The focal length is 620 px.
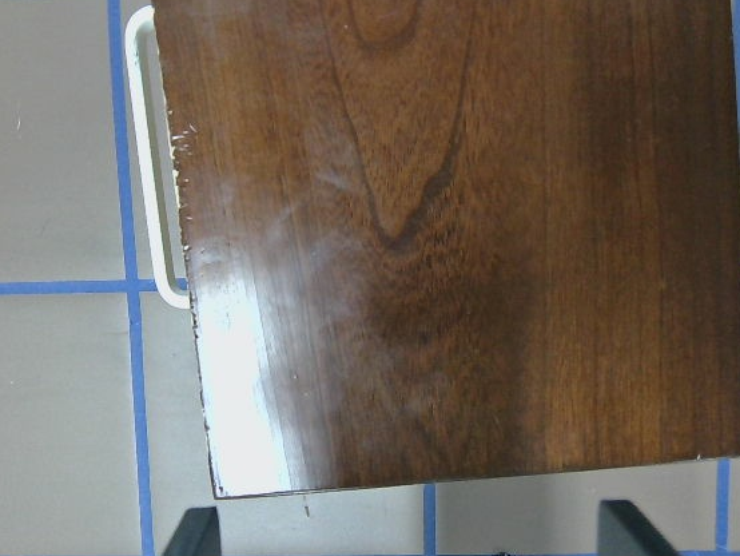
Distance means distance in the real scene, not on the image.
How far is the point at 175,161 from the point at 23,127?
293mm

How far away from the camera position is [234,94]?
0.29 meters

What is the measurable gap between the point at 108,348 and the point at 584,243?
394mm

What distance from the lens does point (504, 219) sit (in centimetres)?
29.0

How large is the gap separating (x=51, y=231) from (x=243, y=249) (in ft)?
0.97

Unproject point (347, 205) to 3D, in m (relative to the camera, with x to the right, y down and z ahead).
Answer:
(-0.010, -0.034, 0.290)

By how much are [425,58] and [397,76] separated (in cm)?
1.5

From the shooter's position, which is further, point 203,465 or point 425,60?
point 203,465

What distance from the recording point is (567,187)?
288 millimetres

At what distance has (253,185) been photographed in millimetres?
289

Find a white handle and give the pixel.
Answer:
[146,159]

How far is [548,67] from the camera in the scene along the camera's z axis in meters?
0.28

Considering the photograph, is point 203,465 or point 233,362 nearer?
point 233,362

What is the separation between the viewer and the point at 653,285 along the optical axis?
29.1 cm

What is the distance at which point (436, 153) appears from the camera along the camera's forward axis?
288mm

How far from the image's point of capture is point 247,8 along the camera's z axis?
28.4 cm

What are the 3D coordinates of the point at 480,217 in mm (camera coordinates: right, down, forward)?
(51, -28, 290)
